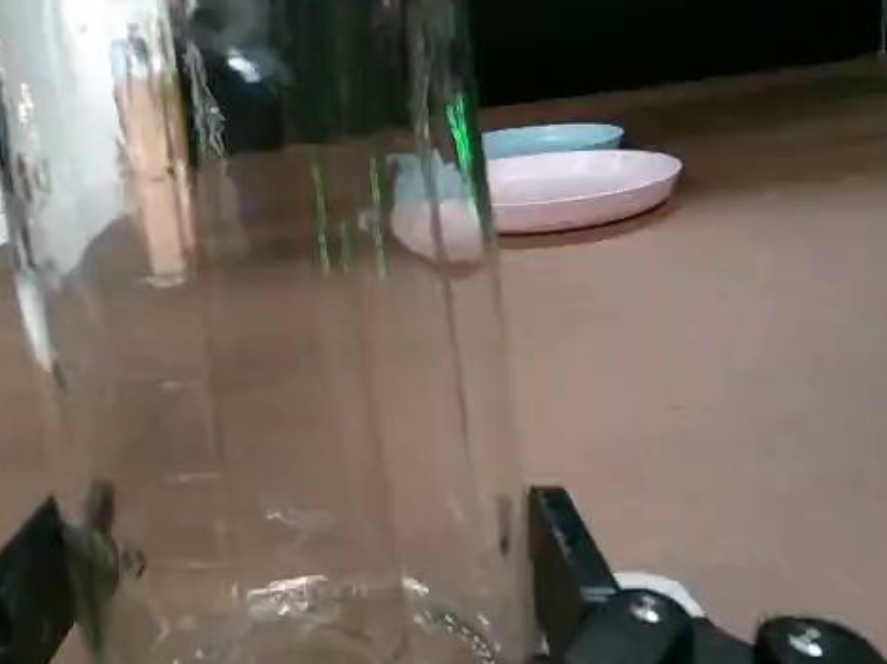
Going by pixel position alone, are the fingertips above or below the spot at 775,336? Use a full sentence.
The fingertips appear below the spot at 775,336 in the frame.

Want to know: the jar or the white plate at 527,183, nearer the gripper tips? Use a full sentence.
In the comparison of the jar and the white plate at 527,183, the gripper's nearest is the jar.

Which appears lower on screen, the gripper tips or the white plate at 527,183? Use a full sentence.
In the image, the gripper tips appear lower than the white plate at 527,183.

